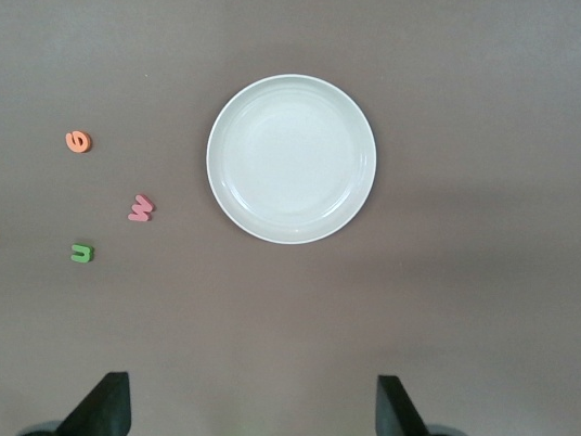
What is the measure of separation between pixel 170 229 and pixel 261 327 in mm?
184

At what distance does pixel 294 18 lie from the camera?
473mm

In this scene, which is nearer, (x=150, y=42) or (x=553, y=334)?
(x=150, y=42)

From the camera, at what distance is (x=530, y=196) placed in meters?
0.53

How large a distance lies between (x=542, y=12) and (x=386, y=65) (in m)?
0.18

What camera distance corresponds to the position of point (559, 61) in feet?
1.60

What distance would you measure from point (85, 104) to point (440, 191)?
0.45 metres

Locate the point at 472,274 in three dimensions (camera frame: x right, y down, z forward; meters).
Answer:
(0.244, 0.077, 0.562)

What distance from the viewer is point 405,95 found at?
49.7 cm

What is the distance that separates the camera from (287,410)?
62.5 cm

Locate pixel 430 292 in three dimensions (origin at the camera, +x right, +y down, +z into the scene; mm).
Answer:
(191, 101, 570)

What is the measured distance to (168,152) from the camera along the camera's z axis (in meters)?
0.51

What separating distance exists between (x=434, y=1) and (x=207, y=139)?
0.30m

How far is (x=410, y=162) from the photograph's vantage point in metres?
0.52

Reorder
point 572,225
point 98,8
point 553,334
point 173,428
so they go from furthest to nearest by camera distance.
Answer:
point 173,428 > point 553,334 > point 572,225 > point 98,8

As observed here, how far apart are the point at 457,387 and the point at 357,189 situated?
347 millimetres

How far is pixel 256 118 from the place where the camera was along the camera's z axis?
19.60 inches

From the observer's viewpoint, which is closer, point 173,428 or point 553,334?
point 553,334

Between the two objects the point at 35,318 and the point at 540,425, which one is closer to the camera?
the point at 35,318

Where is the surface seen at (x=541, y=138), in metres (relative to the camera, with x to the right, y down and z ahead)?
(0.304, -0.097, 0.513)

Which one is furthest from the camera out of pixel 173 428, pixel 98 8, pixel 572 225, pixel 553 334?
pixel 173 428

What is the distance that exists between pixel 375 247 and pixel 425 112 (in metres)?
0.18

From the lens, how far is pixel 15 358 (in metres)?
0.59
